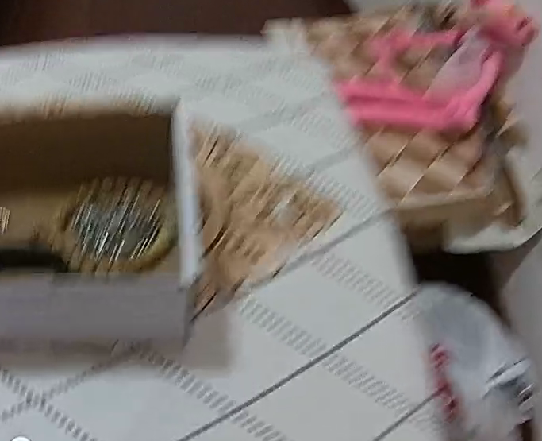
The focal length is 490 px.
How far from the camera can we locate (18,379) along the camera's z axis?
0.233m

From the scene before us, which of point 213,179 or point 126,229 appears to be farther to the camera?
point 213,179

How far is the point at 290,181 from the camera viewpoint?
0.354 metres

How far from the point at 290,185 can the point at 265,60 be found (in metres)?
0.156

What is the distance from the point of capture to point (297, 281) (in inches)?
12.01

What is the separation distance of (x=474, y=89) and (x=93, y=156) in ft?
1.955

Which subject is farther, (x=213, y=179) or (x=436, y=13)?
(x=436, y=13)

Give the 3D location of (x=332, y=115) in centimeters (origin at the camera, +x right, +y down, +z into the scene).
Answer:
(5.6, -8.9, 41.1)

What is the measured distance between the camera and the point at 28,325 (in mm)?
225

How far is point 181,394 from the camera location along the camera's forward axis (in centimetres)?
24.8

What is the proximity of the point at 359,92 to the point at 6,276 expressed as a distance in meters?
0.661

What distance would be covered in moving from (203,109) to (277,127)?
6.0 cm

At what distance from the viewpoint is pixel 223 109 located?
392 mm

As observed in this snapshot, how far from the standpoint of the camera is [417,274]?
86.0cm

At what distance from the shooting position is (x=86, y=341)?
251 mm

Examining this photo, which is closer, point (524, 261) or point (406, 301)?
point (406, 301)

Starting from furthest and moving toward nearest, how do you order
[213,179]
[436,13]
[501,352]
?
[436,13] → [501,352] → [213,179]

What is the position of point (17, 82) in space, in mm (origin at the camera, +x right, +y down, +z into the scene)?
(-214, -133, 384)

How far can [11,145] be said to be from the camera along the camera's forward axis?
10.86 inches

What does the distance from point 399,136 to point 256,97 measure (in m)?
0.429

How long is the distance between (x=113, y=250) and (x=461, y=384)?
19.34 inches

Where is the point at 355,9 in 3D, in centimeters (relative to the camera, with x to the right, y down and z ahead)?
(28.4, -62.9, 136.2)

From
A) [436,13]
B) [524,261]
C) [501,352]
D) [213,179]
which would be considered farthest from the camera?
[436,13]
